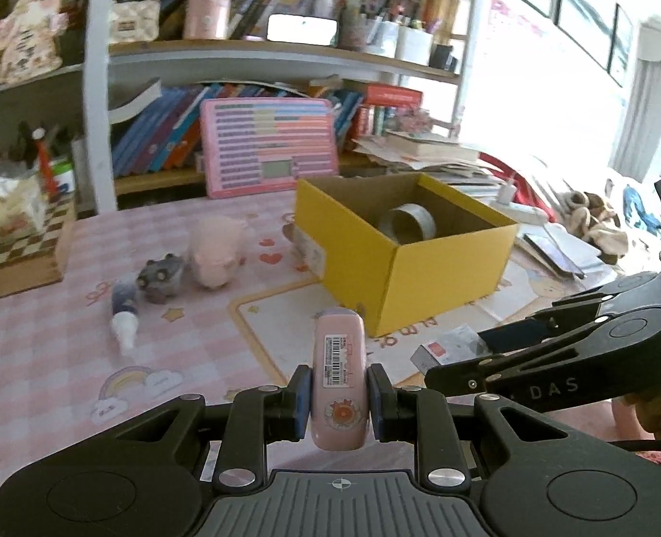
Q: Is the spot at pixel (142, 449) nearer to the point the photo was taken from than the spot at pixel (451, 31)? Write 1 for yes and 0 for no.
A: 1
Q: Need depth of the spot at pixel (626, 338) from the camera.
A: Somewhere near 97 millimeters.
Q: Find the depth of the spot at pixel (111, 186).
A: Its depth is about 605 millimeters.
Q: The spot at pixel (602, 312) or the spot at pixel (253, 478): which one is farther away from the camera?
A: Farther: the spot at pixel (602, 312)
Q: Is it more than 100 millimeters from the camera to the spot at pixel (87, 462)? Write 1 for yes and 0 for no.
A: 0
